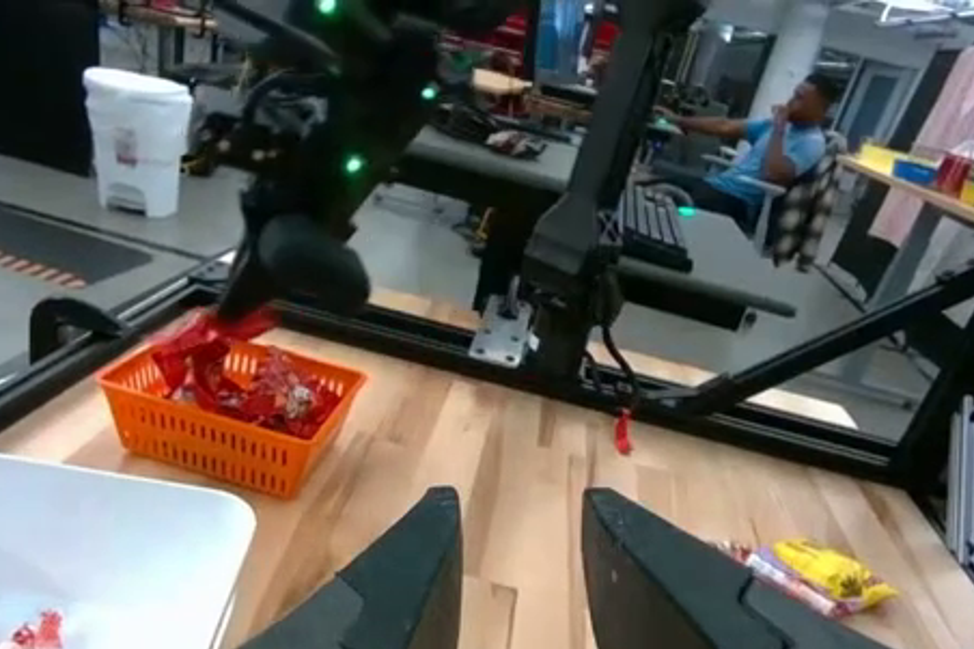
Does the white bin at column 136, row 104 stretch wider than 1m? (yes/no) no
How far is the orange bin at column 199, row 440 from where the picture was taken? Roughly 0.452m.
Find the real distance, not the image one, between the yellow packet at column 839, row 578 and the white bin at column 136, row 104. It's about 3.603m.
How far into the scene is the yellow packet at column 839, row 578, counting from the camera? 0.490m, roughly.
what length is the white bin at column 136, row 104 I'd say 0.631m.
